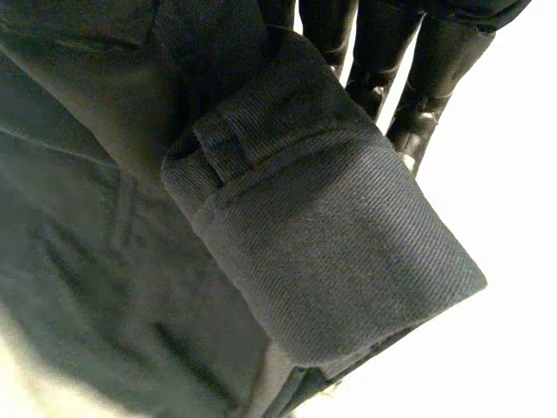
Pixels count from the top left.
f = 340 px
spatial distance pixel (516, 246) to pixel (501, 301) (mm) ... 89
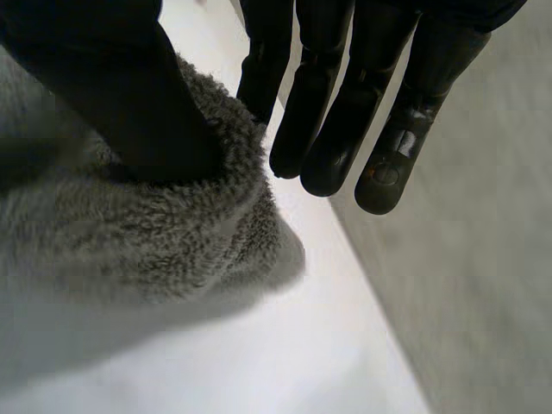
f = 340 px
spatial distance pixel (272, 40) to pixel (404, 247) (mm) ... 533
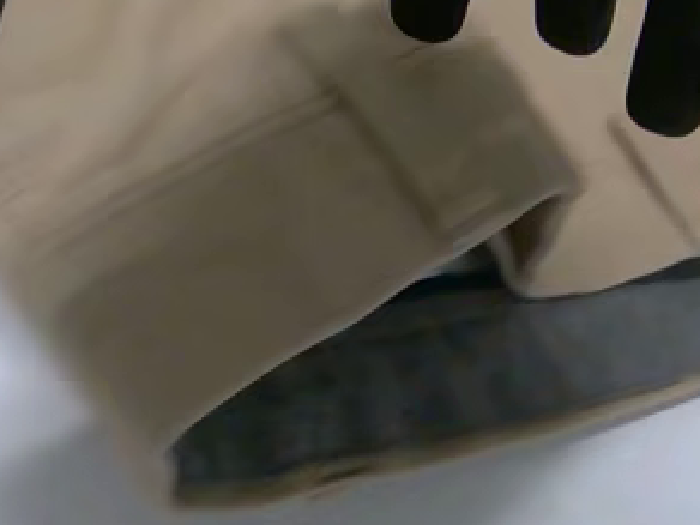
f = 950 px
spatial distance the waistband located at (607, 355) to pixel (670, 358) (mm) ... 23
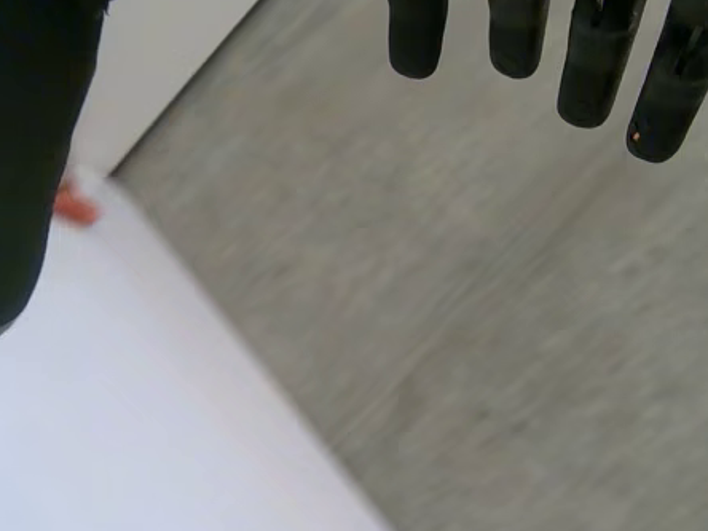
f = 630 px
spatial distance pixel (157, 402) to the grey carpeted floor located at (654, 402) (mm) ... 429
